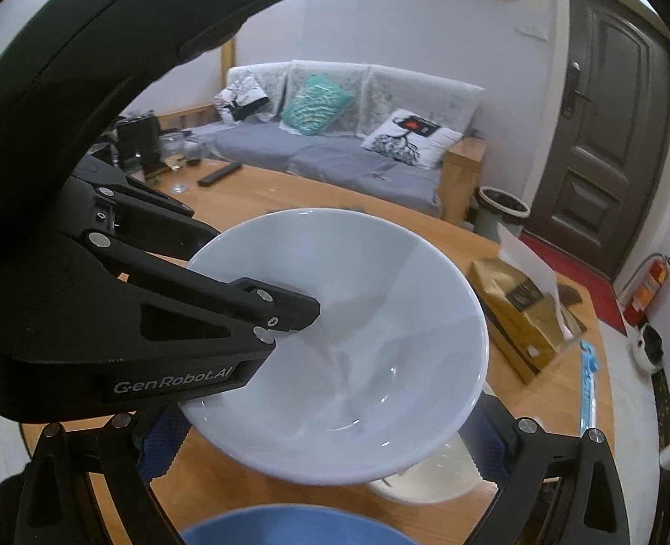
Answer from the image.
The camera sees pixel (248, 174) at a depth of 65.5 cm.
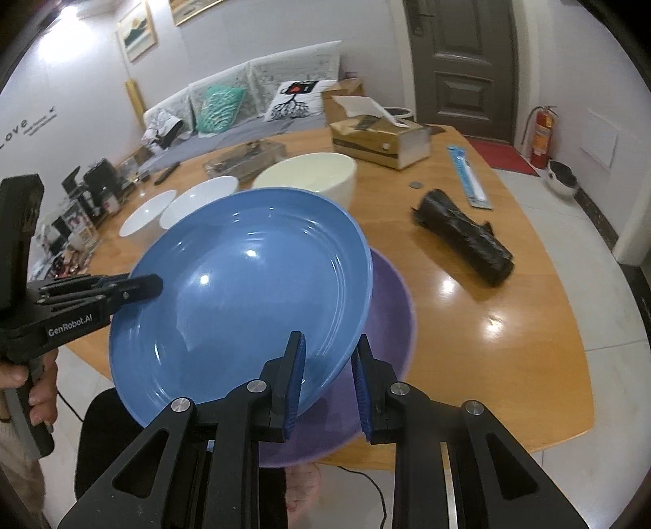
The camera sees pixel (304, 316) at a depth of 15.3 cm.
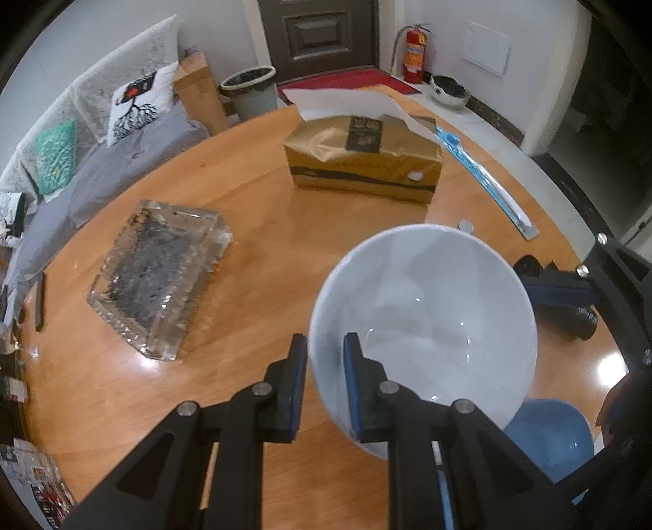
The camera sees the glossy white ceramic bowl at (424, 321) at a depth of 14.3 cm.
